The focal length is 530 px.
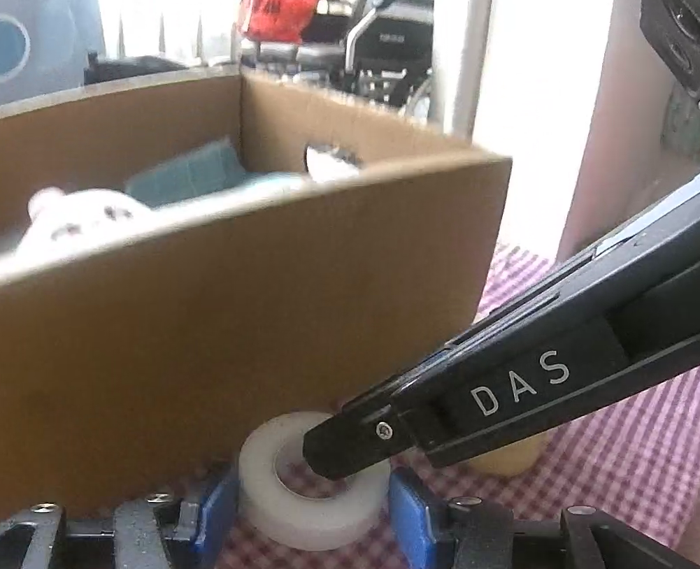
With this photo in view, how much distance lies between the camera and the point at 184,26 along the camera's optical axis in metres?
1.567

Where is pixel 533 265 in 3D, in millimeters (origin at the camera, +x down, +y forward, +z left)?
(-18, 409, -148)

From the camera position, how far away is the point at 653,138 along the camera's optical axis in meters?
1.104

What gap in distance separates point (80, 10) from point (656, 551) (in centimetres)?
172.0

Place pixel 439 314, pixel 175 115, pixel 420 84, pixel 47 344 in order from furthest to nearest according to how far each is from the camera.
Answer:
pixel 420 84 → pixel 175 115 → pixel 439 314 → pixel 47 344

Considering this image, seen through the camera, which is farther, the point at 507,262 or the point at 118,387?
the point at 507,262

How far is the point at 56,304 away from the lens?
13.5 cm

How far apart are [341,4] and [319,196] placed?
161.3 cm

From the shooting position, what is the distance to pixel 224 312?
18.1cm

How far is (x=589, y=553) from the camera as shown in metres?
0.071

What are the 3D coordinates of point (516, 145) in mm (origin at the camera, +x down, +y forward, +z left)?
(-285, 999, -334)

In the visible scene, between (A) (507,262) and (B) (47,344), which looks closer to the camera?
(B) (47,344)

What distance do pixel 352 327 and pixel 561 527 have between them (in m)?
0.156

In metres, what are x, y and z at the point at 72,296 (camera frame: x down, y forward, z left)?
(0.002, 0.138, 0.080)

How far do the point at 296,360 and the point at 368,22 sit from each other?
1110mm

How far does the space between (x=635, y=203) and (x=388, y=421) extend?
4.073ft

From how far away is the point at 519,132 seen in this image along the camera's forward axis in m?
0.982

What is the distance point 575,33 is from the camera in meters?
0.815

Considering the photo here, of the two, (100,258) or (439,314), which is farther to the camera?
(439,314)

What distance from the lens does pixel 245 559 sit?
0.174 m

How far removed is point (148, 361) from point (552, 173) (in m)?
0.943

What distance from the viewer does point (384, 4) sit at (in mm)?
1111

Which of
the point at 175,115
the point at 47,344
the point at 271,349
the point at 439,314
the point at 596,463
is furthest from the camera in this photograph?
the point at 175,115
